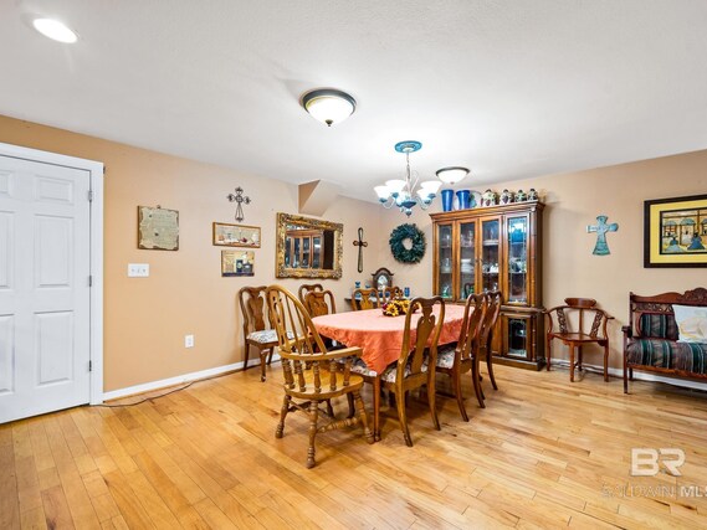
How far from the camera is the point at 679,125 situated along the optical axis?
2.63 meters

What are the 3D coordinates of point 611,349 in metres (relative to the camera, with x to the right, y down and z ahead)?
(2.85, 0.93, 3.64)

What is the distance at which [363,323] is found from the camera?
2.56 meters

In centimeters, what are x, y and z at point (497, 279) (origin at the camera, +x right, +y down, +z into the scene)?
(182, 19, 420)

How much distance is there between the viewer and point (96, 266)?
9.52ft

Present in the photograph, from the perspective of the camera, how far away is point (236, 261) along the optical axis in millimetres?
3884

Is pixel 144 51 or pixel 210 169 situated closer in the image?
pixel 144 51

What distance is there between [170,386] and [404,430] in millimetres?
2409

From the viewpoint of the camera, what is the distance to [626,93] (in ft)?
7.08

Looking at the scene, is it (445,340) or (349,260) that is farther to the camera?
(349,260)

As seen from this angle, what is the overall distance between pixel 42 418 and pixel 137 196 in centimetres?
194

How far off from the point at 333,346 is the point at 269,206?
204 cm

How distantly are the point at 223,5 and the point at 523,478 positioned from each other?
281 centimetres

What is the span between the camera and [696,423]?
248 cm

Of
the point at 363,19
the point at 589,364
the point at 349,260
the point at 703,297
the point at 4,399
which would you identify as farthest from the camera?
the point at 349,260

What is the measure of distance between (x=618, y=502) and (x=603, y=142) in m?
2.80

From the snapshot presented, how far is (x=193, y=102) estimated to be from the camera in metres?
2.35

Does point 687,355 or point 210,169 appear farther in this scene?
point 210,169

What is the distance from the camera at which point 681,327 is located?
123 inches

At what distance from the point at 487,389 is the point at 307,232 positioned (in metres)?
2.89

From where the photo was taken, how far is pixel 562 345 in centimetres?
397

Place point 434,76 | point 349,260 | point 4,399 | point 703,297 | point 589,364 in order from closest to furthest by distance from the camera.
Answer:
point 434,76
point 4,399
point 703,297
point 589,364
point 349,260

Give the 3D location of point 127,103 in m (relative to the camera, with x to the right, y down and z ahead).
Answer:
(-1.58, -1.13, 2.36)
